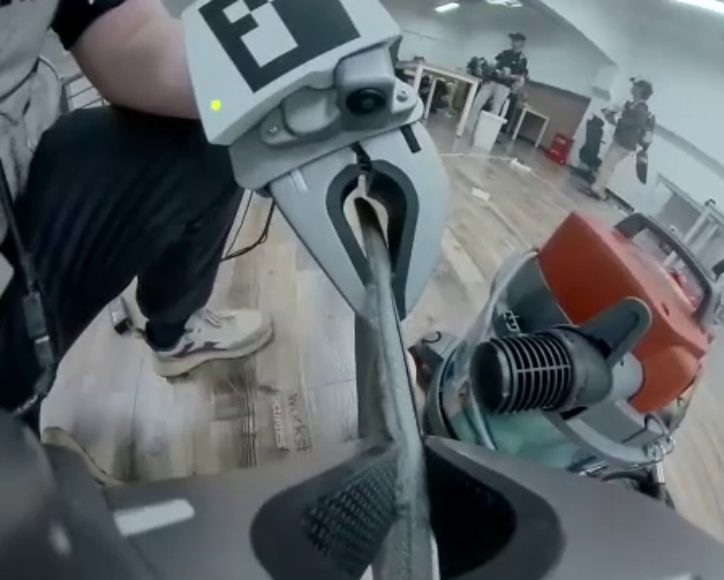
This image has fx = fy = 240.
Operator: Say which is more distant from the camera: the spot at pixel (308, 117) or the spot at pixel (221, 420).
Robot: I'd go with the spot at pixel (221, 420).
Operator: How far from the camera would you say the spot at pixel (619, 324) is?
Robot: Maybe 0.105 m.
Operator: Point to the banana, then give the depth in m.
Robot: I don't see any banana in this image.
